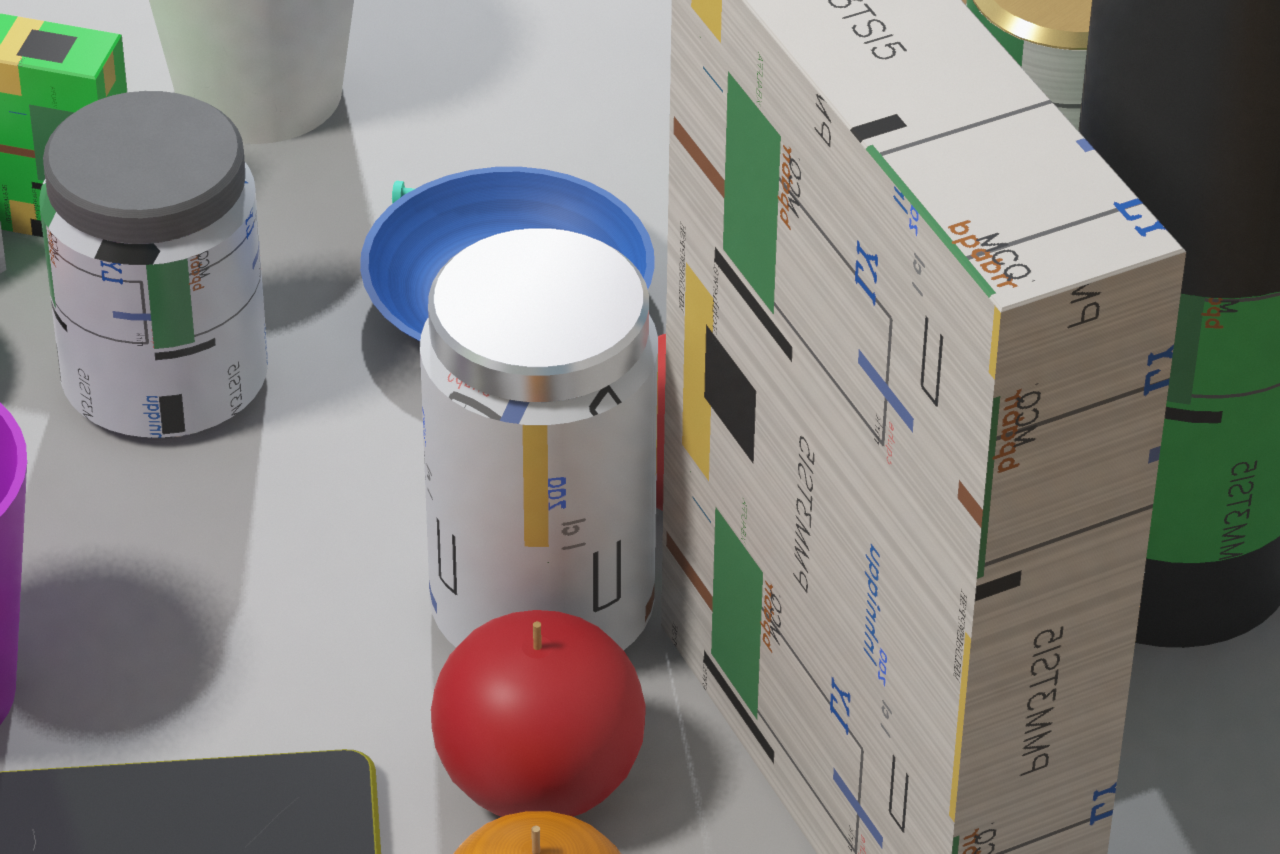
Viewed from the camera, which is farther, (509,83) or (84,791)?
(509,83)

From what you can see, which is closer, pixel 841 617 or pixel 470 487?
pixel 841 617

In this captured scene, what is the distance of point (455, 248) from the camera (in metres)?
1.51

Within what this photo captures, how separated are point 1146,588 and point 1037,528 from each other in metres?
0.24

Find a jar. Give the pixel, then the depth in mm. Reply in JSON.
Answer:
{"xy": [153, 264], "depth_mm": 1375}

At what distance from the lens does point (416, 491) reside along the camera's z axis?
141.9 cm

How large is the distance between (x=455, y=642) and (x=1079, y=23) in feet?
1.03

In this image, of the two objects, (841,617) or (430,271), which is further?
(430,271)

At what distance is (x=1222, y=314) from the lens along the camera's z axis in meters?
1.27

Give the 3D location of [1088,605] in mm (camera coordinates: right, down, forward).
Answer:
(125, 50, 1147)

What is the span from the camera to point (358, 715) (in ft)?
4.40

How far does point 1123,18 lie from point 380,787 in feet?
1.12

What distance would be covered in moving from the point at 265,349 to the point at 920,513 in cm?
37.8

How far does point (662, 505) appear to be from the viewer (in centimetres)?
138.8

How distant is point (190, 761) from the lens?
131.5 centimetres

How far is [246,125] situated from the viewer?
1549 mm

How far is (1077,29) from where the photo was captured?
1.43 m

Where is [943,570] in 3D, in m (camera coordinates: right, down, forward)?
(0.084, 0.040, 1.135)
